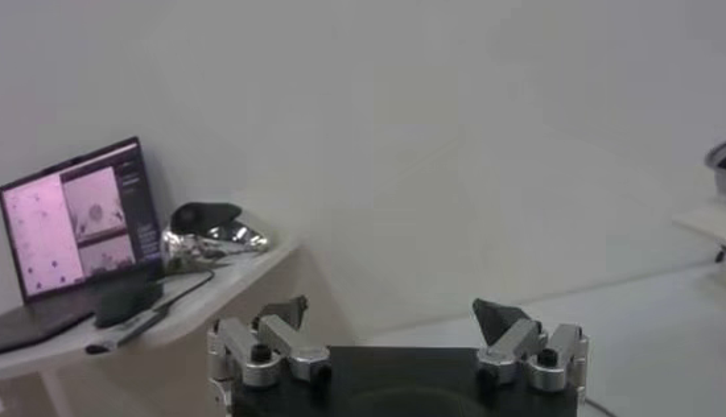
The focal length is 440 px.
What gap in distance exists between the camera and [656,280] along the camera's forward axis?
622 millimetres

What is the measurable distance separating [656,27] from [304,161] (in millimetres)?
565

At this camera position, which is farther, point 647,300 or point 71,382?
point 71,382

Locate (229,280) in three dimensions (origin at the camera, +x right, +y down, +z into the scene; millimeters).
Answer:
(-181, 97, 596)

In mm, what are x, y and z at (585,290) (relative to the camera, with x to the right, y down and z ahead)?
(349, 129, 669)

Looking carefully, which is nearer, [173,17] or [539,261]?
[539,261]

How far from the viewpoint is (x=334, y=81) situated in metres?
0.711

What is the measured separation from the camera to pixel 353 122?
2.355ft

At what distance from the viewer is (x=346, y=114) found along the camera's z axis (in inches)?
28.28

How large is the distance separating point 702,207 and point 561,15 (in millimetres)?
406

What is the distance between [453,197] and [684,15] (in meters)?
0.406

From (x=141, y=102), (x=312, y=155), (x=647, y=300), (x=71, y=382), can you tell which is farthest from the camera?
(x=71, y=382)

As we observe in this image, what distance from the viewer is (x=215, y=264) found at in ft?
2.377

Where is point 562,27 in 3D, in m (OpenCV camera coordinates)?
(0.291, -0.263, 0.613)

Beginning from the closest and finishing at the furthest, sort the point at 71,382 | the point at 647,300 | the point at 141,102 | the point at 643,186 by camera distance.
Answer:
the point at 647,300 → the point at 643,186 → the point at 141,102 → the point at 71,382

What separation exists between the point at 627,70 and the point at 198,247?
724 mm

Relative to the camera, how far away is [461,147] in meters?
0.683

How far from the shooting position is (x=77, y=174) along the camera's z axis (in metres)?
0.854

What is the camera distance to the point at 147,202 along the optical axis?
80.9 cm

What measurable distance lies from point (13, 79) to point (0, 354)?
0.582 meters

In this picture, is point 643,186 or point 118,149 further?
point 118,149

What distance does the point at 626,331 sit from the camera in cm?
53.4

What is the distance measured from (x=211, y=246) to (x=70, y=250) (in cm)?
34.4
